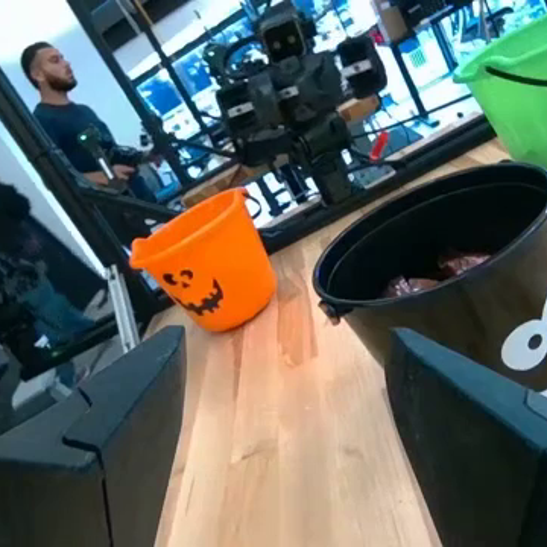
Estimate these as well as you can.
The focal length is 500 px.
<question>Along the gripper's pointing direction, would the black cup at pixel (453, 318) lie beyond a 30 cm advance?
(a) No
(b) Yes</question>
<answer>(a) No</answer>
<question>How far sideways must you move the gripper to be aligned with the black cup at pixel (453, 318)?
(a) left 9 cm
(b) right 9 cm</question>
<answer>(b) right 9 cm</answer>
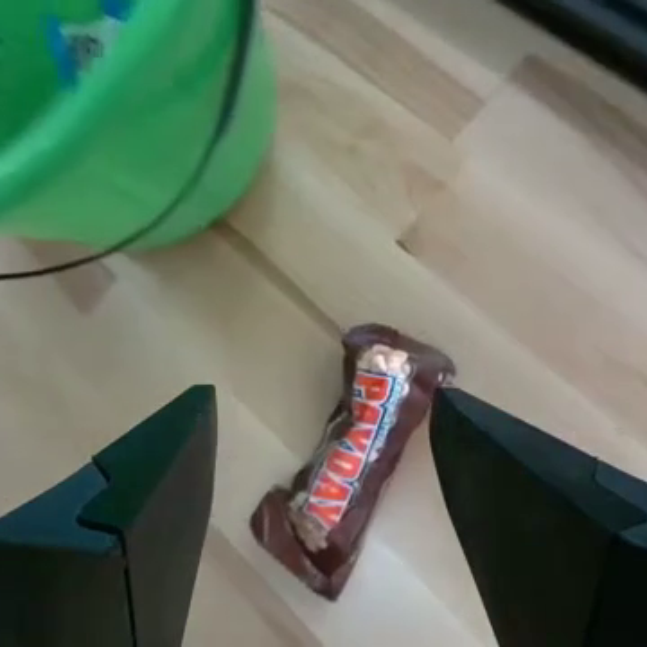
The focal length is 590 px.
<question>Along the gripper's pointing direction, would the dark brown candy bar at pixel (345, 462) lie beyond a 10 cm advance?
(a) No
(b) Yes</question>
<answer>(a) No</answer>
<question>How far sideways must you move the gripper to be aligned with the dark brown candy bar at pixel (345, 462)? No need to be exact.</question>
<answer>right 1 cm</answer>
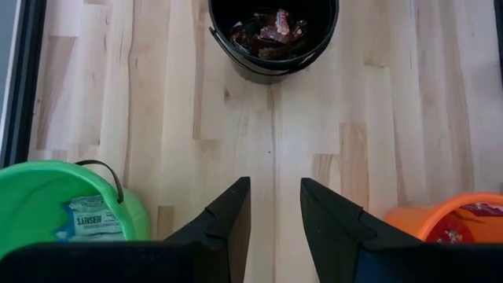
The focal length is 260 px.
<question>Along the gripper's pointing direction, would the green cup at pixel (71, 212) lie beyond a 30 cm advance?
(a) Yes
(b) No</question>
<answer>(b) No</answer>
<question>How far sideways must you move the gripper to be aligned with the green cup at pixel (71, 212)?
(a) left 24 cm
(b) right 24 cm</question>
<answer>(a) left 24 cm</answer>
